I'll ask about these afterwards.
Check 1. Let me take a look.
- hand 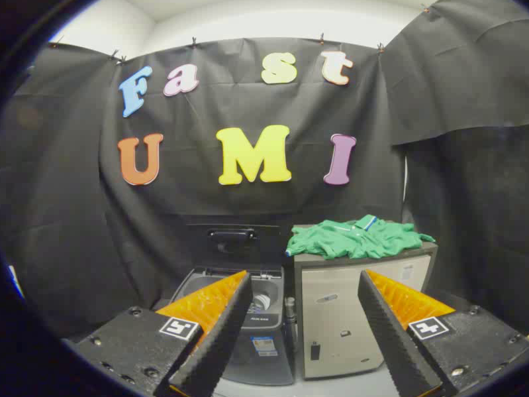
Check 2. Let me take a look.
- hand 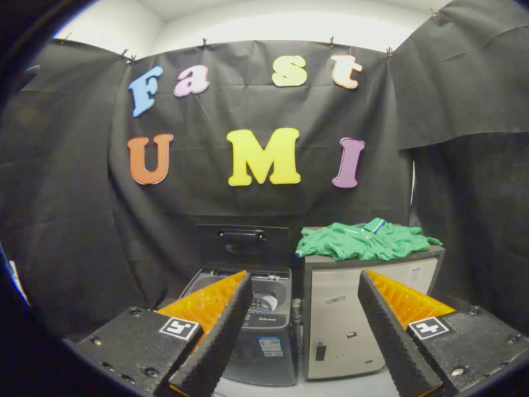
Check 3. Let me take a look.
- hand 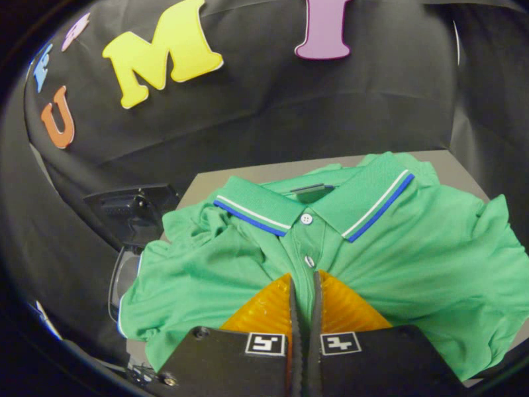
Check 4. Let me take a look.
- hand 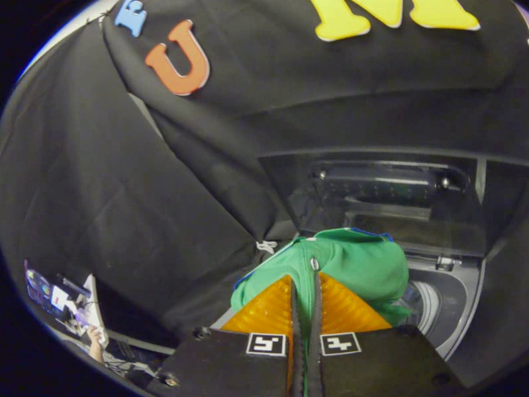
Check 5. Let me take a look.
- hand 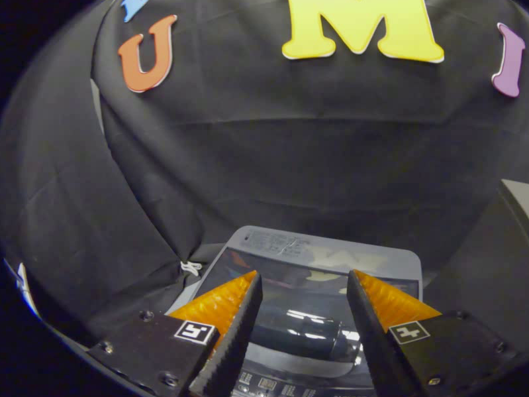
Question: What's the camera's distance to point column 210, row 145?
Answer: 47.5 centimetres

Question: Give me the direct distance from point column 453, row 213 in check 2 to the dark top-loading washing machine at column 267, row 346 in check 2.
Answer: 98.6 centimetres

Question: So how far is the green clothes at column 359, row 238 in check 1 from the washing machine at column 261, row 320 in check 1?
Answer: 40.2 centimetres

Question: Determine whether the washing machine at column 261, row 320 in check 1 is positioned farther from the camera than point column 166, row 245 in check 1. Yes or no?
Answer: no

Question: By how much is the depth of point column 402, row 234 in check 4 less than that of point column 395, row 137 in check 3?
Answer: 24.9 centimetres

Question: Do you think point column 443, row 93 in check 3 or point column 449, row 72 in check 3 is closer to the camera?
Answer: point column 449, row 72 in check 3

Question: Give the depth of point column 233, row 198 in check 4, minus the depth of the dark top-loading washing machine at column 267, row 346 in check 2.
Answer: 53.7 centimetres

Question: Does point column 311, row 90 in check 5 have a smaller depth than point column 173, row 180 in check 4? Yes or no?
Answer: yes

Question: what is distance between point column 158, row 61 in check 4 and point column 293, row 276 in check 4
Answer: 87.4 centimetres

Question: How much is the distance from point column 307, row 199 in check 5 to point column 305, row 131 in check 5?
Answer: 17.5 centimetres

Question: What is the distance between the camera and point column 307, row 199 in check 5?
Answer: 46.7 centimetres

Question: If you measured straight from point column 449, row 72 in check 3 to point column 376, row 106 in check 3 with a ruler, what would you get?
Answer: 28.5 centimetres

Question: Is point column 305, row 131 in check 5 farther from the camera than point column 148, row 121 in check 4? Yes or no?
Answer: no

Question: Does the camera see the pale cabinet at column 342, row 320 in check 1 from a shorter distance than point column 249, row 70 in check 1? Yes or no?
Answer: yes

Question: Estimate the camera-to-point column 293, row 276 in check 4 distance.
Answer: 12.5 centimetres

